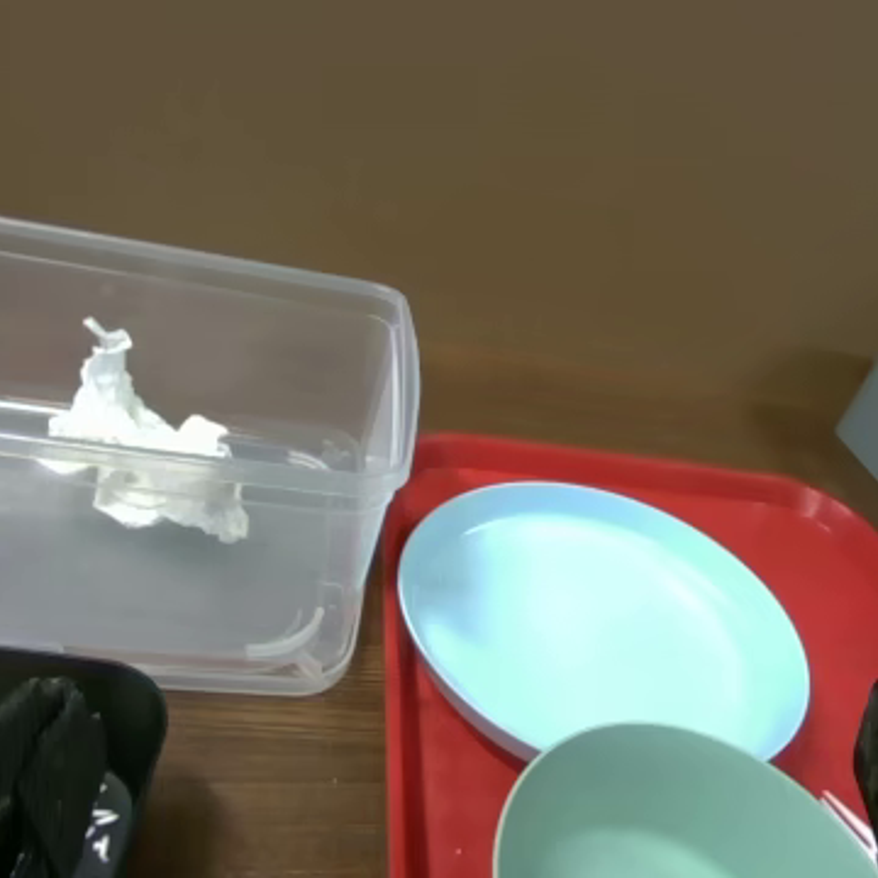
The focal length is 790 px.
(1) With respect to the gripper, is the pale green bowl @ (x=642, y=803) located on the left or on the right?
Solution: Right
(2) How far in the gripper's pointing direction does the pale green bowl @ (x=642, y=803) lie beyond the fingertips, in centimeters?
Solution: 12 cm
